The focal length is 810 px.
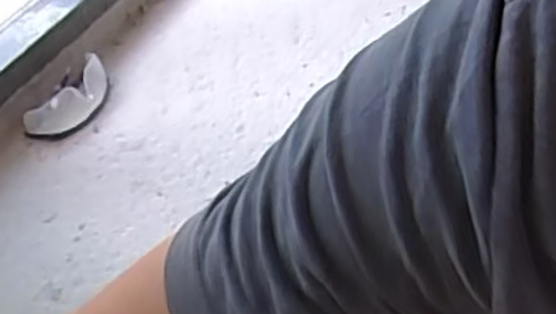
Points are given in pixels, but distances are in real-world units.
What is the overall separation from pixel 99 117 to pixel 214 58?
0.191 metres

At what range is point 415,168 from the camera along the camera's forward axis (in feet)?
0.752

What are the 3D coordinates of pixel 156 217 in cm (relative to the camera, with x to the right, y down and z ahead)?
(-13.7, 6.8, 91.6)

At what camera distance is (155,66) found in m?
1.104

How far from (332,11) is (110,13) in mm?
337

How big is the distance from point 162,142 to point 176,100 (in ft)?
0.263

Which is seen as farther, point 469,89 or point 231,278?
point 231,278

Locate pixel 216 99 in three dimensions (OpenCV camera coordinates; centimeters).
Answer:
(-8.1, -7.6, 106.5)

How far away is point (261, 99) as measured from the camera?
3.498 feet

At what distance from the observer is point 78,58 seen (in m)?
1.093

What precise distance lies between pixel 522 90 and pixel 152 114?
858mm

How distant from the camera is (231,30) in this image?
1197mm

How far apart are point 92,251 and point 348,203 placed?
26.40 inches

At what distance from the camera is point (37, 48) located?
1024mm

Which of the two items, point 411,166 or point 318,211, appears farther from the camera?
point 318,211

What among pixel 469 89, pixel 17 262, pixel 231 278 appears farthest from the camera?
pixel 17 262

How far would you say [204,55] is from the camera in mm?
1129

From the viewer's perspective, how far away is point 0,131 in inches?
38.08

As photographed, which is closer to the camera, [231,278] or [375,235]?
[375,235]

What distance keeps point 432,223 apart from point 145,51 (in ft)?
3.086

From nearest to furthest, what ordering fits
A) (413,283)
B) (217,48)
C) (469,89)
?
(469,89), (413,283), (217,48)

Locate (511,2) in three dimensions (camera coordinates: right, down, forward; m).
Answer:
(0.062, -0.041, 0.218)

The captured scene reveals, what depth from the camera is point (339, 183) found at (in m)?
0.246
